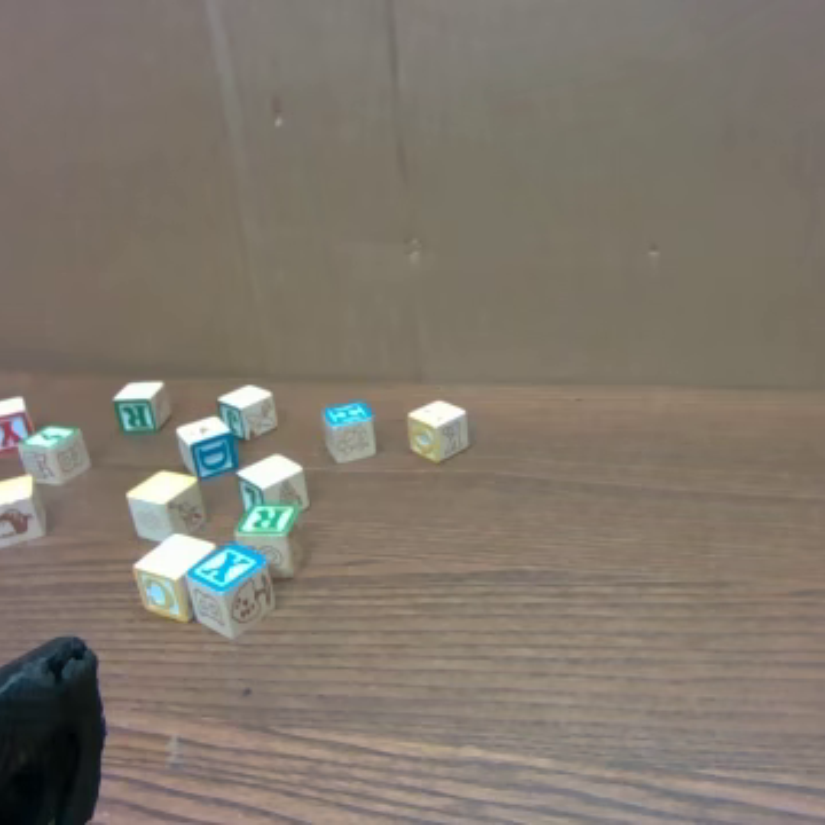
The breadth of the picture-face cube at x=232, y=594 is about four centimetres.
